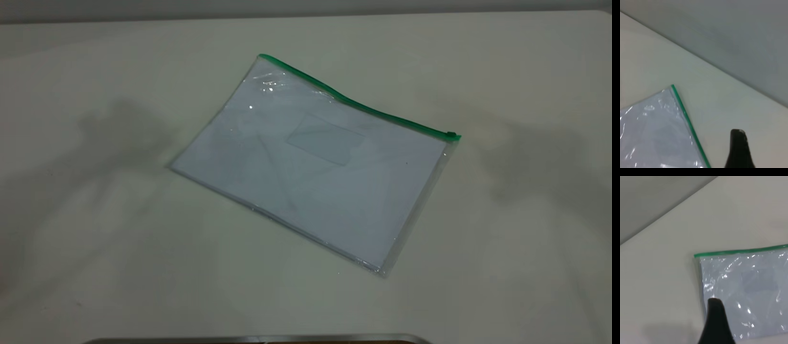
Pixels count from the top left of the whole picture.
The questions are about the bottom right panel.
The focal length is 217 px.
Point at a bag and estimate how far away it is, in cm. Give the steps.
Location: (748, 290)
Endpoints: (743, 249), (752, 338)
Apparent size = sqrt((752 - 743)**2 + (338 - 249)**2) = 89 px
Actual size ~ 23.8 cm
Depth = focal length * actual size / apparent size = 217 * 23.8 / 89 = 58.0 cm
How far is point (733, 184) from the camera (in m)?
0.68
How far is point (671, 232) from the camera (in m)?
0.63
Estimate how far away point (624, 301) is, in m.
0.57
